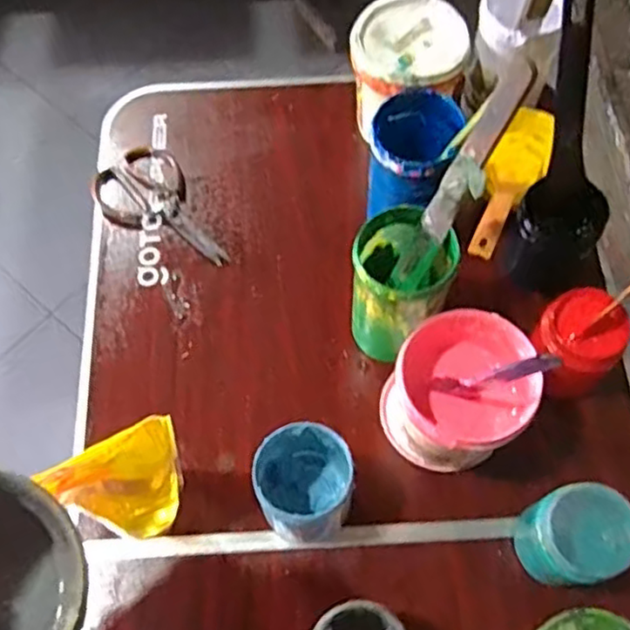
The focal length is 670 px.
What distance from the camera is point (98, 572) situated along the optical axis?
0.622 metres

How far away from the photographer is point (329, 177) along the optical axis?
2.807 ft

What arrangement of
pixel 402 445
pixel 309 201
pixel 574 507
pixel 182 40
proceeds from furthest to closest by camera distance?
pixel 182 40, pixel 309 201, pixel 402 445, pixel 574 507

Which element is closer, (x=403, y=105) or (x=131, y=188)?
(x=403, y=105)

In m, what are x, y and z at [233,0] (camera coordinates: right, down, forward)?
(-0.234, -0.899, 2.054)

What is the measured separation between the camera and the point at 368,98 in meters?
0.777

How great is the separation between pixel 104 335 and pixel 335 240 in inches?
11.37

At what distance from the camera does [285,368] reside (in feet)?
2.456

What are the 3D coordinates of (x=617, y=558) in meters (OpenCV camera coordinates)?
(0.254, 0.204, 0.539)

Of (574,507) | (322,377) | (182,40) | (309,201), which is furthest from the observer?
(182,40)

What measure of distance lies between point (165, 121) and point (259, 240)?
208 mm

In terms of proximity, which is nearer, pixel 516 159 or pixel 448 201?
pixel 448 201

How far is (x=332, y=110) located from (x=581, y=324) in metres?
0.435

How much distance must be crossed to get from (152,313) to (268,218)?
0.185m

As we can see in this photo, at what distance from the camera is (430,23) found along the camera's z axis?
78.2cm

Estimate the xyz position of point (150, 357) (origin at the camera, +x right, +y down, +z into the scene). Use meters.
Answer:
(-0.183, 0.049, 0.744)

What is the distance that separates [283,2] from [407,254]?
155.2cm

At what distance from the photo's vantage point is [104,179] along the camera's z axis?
85.2cm

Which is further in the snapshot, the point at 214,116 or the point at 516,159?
the point at 214,116

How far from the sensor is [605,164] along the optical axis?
1.696 meters

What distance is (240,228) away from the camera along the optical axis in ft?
2.715

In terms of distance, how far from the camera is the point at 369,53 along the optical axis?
78.0cm
